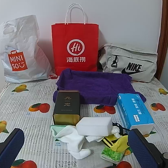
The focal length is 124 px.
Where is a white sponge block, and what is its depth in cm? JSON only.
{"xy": [94, 125], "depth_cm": 28.3}
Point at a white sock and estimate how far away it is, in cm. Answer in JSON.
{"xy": [76, 142], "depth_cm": 29.9}
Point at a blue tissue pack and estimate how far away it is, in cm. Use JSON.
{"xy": [135, 111], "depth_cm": 35.9}
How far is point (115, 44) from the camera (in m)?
0.594
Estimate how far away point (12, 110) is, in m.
0.435
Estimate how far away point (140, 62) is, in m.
0.596
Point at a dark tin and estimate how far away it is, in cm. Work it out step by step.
Pixel: (67, 108)
Endpoints: (54, 108), (80, 108)
Span in the image = 80 − 54 = 26 px
True span ≈ 7.8 cm
Distance = focal length × true span / span in the image = 124 × 7.8 / 26 = 37.2 cm
